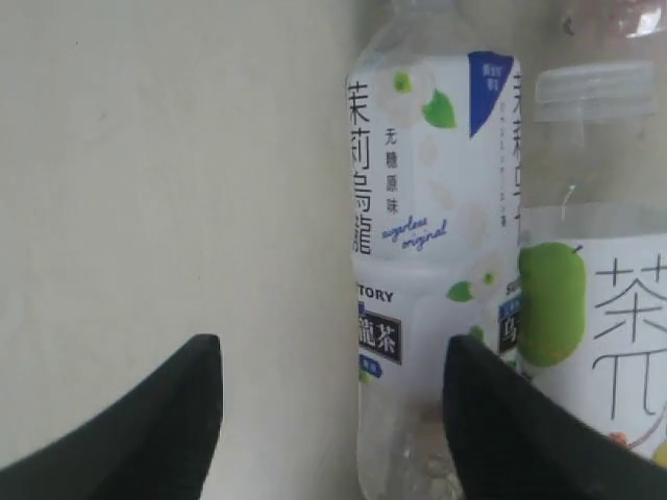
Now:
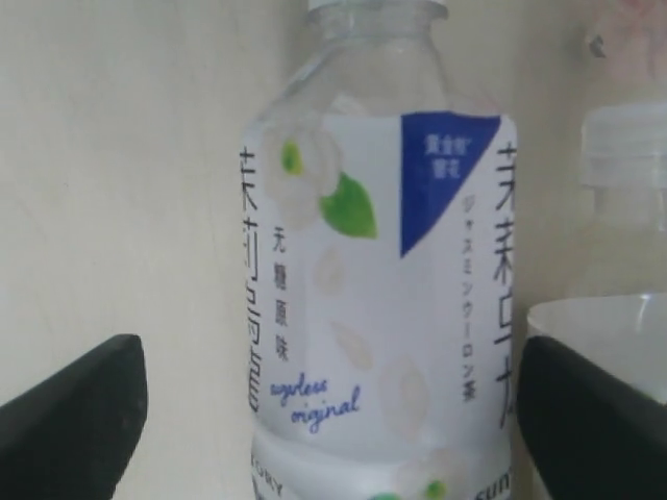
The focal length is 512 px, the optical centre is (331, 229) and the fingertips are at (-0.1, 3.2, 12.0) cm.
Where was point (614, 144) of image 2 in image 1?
[556, 93]
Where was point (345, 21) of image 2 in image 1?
[409, 1]
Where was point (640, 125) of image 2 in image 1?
[573, 80]
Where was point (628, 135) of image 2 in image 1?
[565, 87]
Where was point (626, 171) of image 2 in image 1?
[562, 110]
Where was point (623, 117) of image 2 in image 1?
[563, 75]
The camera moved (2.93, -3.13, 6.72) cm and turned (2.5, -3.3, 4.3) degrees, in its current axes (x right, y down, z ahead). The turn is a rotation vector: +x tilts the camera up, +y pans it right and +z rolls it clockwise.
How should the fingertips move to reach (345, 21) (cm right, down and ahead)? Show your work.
Match in image 1: (409, 1)
Lens distortion: small
With the camera's turn undone = (409, 1) rotated by (-2.5, 3.3, -4.3) degrees = (421, 19)
Disparity in x = 421 - 345 = 76 px
Pixels from centre = 421 - 331 = 90 px
Depth = (focal length * move right - pixels from centre * move ahead) / disparity = (512 * 2.93 - 90 * 6.72) / 76 = (1500.16 - 604.8) / 76 = 895.36 / 76 = 11.8 cm
Right of the camera = (x - centre x) * depth / focal length = (345 - 331) * 11.8 / 512 = 0.3 cm
Down from the camera = (y - centre y) * depth / focal length = (21 - 229) * 11.8 / 512 = -4.8 cm
From the fingertips = (right, down, depth) - fingertips = (0.3, -4.8, 11.8) - (-0.1, 3.2, 12.0) = (0.4, -8.0, -0.2) cm
Would the fingertips close on that exact spot? no
